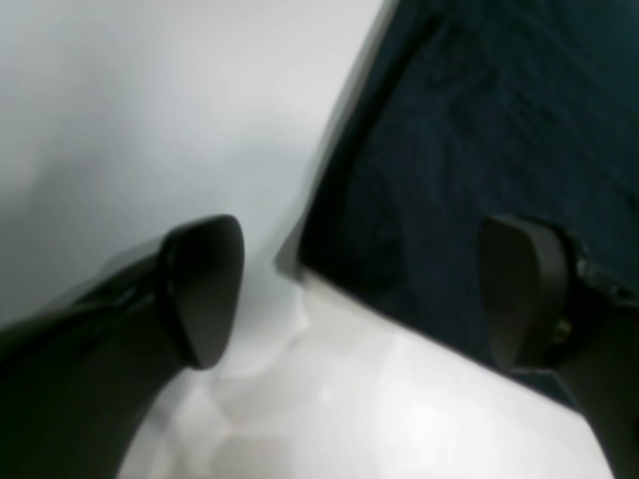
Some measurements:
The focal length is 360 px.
### what depth is point <327, 396> at
I need it in cm. No need to be exact. Leave out the unit.
14

### what depth is point <579, 433> at
I need it in cm. No need to be exact. Leave out the unit.
16

### what depth is point <18, 46> at
I need it in cm. No need to be exact. Leave out the unit.
15

### what depth is point <468, 328> at
I need it in cm. No need to be exact. Leave out the unit.
16

### what depth is point <552, 88> at
I need it in cm. No need to be exact. Leave out the unit.
20

### what depth is point <465, 257> at
I need it in cm. No need to be exact. Leave out the unit.
17

### Depth of point <64, 162> from the viewer (cm)? No need to be exact. Leave out the unit.
14

### Distance, point <579, 433> to point <64, 162> (cm)? No need to be exact. Leave out the unit.
25

